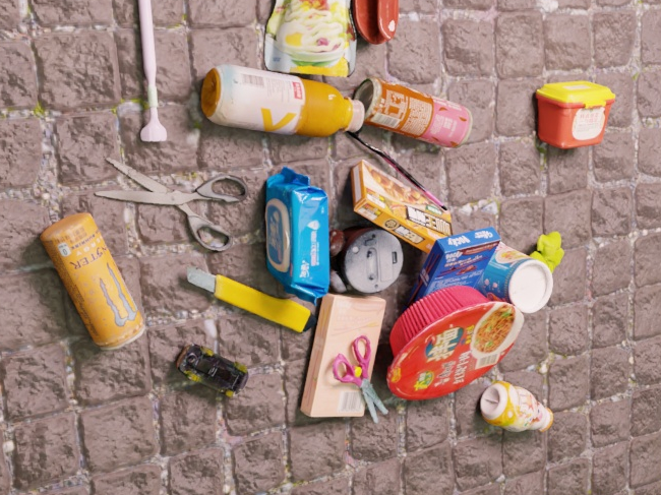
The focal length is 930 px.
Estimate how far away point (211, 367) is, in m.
1.089
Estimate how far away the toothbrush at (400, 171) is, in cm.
117.6
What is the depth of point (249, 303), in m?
1.115
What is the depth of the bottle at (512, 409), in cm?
132.2
